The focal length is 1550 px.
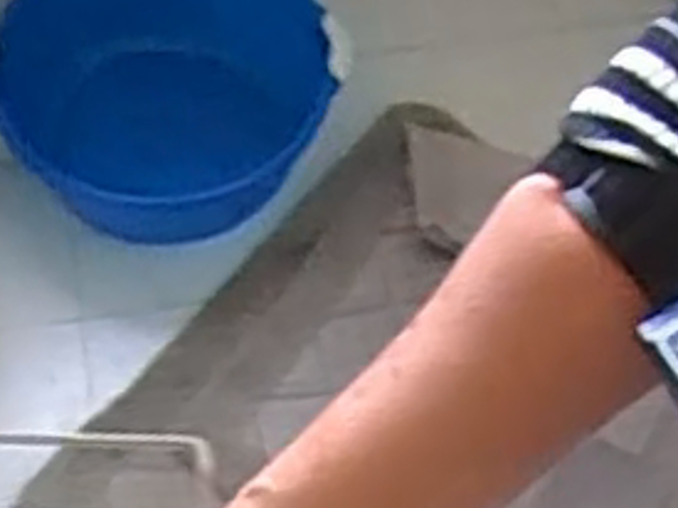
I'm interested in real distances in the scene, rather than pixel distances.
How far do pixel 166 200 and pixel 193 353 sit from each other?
0.544 ft

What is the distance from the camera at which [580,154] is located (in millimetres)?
468

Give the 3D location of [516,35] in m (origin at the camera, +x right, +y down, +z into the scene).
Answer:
(0.206, -0.254, 1.803)

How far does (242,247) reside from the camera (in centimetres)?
163.4

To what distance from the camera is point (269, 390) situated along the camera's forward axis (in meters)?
1.547

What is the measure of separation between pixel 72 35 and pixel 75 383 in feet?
1.223

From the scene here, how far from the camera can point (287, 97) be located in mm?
1704

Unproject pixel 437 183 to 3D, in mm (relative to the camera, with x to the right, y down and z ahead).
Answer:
(104, -75, 1645)

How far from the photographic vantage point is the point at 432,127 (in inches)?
67.20

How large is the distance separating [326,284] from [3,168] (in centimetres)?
36.5

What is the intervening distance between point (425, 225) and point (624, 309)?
1.154 metres

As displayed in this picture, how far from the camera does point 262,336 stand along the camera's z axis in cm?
157.9

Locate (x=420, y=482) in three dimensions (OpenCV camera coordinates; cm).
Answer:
(2.4, 6.7, 46.5)

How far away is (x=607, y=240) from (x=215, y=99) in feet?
4.089

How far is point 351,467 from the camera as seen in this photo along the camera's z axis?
1.516ft

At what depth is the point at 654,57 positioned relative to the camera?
1.517 ft

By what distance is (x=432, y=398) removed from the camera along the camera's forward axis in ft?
1.520
